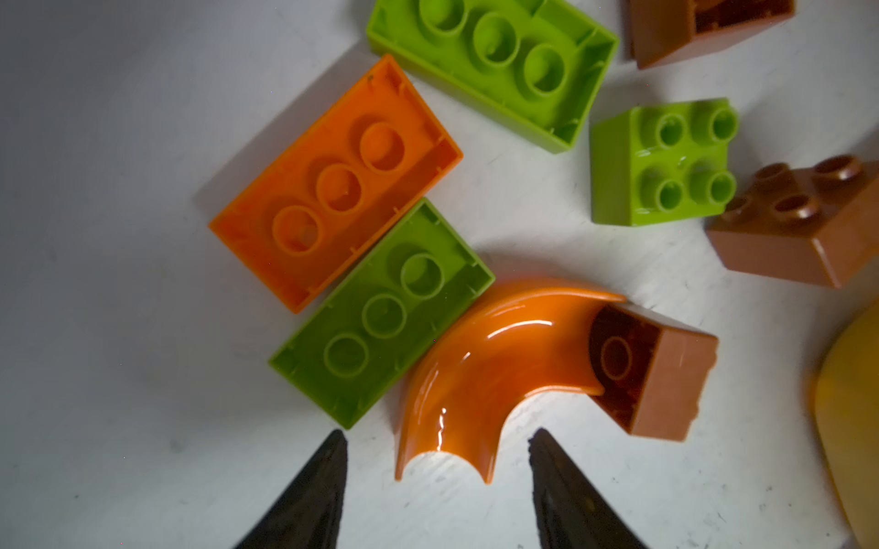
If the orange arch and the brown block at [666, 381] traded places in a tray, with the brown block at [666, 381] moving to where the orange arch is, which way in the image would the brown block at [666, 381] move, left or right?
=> left
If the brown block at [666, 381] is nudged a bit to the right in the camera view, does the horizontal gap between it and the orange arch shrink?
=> no
